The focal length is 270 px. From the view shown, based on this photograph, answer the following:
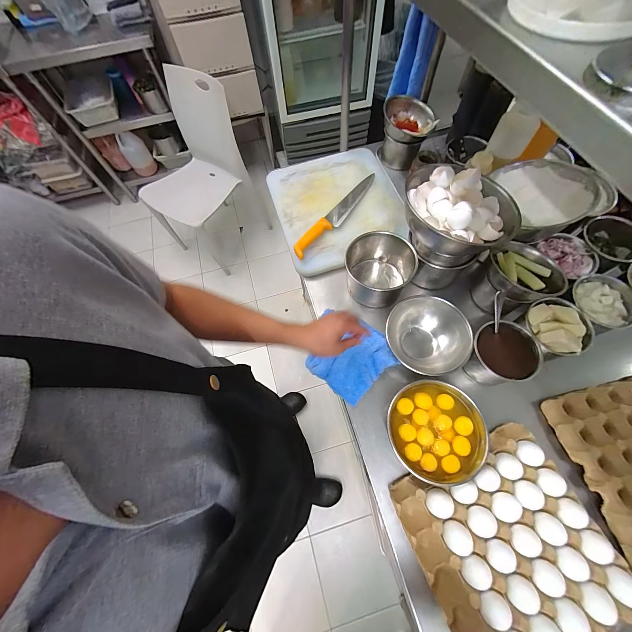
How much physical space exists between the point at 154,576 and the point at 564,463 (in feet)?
2.256

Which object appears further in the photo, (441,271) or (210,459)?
(441,271)

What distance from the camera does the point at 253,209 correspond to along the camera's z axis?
186.5cm

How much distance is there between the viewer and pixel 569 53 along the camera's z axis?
253 millimetres

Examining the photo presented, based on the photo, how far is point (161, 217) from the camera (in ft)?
5.944

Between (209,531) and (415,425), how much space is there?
0.387 metres

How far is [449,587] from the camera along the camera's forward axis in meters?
0.426

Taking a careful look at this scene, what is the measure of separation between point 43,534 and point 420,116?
40.17 inches

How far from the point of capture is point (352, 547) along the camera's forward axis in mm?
1096

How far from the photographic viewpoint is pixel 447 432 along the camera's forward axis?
1.624 feet

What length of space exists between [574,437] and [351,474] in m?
0.914

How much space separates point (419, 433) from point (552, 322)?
1.161 feet

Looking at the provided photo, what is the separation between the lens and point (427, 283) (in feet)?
2.125

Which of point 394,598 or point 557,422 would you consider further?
point 394,598

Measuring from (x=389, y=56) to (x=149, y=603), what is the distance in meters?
2.348

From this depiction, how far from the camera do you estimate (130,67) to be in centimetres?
163.9

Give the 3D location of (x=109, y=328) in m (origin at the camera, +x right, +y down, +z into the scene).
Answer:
(-0.144, 0.008, 0.187)

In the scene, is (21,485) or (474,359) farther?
(474,359)

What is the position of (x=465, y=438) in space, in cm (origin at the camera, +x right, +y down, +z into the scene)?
(27.2, 22.1, 48.8)

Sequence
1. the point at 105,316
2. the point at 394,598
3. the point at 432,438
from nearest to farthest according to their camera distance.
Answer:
the point at 105,316
the point at 432,438
the point at 394,598

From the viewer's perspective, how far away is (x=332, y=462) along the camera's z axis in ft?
4.074

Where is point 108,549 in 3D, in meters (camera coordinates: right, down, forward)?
(-0.116, 0.130, 0.150)

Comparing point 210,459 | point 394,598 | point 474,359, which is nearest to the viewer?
point 210,459
